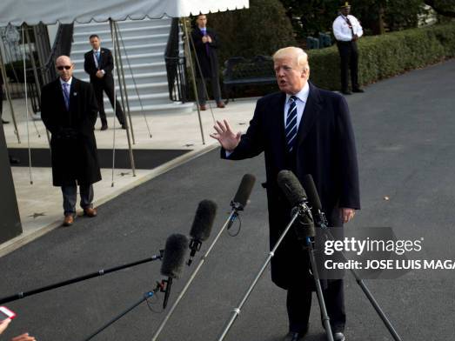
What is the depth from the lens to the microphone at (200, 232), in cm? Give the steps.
Opposite edges: (209, 199), (190, 265)
Actual size across the view ≈ 40.7 cm
Apparent size = √((209 - 190)² + (265 - 199)²) = 69 px
Focal length ≈ 750 px
Distance = focal length × actual size / apparent size = 750 × 40.7 / 69 = 442.4 cm
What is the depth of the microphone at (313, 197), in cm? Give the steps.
Opposite edges: (305, 175), (323, 228)
Actual size across the view ≈ 33.2 cm
Apparent size = √((323 - 305)² + (228 - 175)²) = 56 px
Distance = focal length × actual size / apparent size = 750 × 33.2 / 56 = 444.6 cm
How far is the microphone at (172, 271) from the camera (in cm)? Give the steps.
Opposite edges: (181, 233), (162, 308)
Actual size across the view ≈ 40.9 cm
Apparent size = √((181 - 162)² + (308 - 233)²) = 77 px
Distance = focal length × actual size / apparent size = 750 × 40.9 / 77 = 398.4 cm
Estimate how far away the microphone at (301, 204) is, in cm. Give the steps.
Opposite edges: (284, 169), (312, 237)
Actual size across the view ≈ 41.3 cm
Apparent size = √((312 - 284)² + (237 - 169)²) = 74 px
Distance = focal length × actual size / apparent size = 750 × 41.3 / 74 = 418.6 cm
